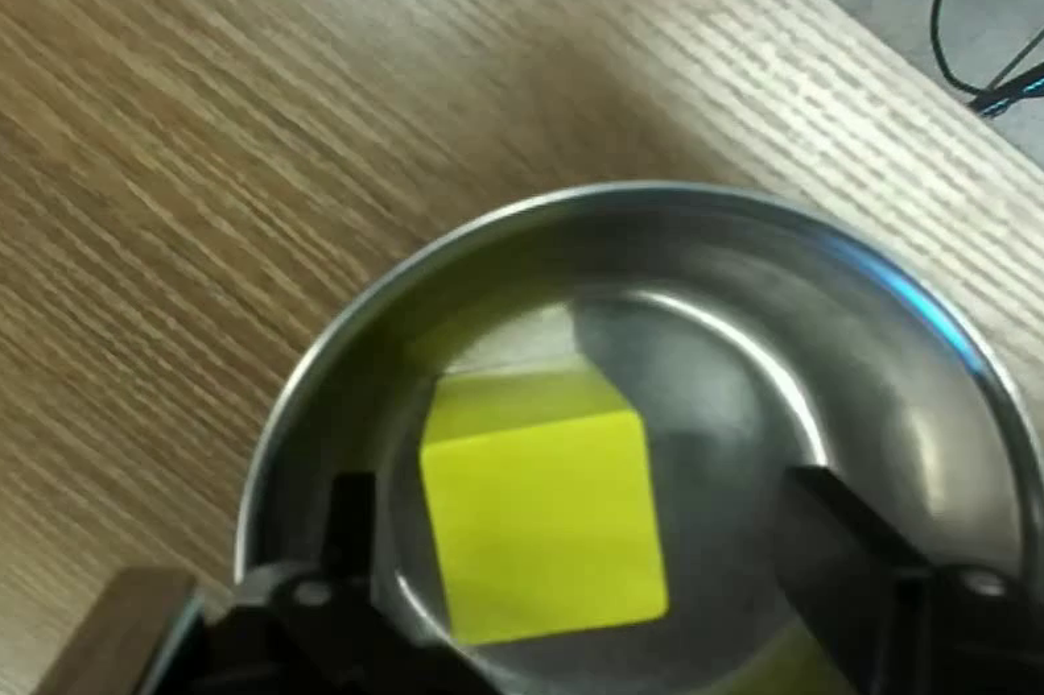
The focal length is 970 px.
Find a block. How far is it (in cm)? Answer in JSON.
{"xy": [549, 532], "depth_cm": 14.7}
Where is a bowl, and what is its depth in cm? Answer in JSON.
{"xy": [1005, 397], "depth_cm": 15.4}
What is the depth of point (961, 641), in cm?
10.4
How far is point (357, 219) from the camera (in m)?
0.190
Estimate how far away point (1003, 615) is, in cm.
11.6
